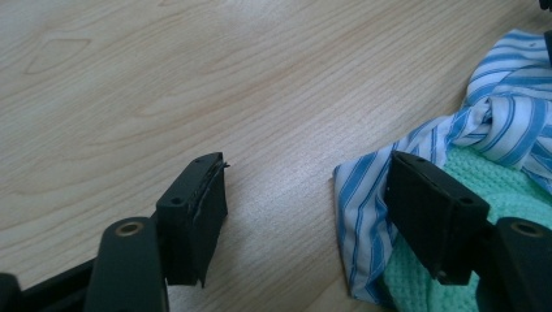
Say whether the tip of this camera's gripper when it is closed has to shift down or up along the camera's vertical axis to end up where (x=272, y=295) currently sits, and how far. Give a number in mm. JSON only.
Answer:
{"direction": "down", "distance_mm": 41}

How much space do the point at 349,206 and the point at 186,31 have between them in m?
0.111

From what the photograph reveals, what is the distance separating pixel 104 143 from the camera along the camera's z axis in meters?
0.116

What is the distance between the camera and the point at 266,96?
0.410 feet

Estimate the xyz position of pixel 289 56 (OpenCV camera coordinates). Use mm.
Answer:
(6, -47, 133)

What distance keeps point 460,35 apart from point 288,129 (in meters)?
0.100

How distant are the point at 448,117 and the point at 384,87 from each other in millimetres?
29

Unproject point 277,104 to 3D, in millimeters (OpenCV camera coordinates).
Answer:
(1, -23, 124)

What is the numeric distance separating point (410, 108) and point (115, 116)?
12.9 centimetres

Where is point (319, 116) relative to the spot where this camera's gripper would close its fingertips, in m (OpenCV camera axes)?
(0.009, -0.025, 0.009)

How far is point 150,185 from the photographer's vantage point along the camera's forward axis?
111 millimetres

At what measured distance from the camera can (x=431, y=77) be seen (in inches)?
5.13

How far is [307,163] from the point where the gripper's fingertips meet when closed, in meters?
0.006

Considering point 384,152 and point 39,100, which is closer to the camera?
point 384,152

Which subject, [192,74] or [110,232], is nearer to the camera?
[110,232]

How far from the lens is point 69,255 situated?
10.2cm

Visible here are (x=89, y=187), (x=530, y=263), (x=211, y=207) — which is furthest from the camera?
(x=89, y=187)

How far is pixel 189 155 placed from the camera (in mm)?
115

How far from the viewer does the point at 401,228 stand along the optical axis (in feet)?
0.272

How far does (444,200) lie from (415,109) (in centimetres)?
7.0

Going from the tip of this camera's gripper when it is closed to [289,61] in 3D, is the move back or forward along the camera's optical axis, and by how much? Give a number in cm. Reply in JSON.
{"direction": "forward", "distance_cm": 1.8}

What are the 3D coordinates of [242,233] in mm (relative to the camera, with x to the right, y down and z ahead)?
(-12, 29, 105)

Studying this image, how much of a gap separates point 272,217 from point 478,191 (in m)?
0.071

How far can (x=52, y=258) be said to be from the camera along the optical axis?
0.332ft

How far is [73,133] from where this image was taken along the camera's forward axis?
0.118 meters

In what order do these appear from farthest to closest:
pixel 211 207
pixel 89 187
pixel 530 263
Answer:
1. pixel 89 187
2. pixel 211 207
3. pixel 530 263
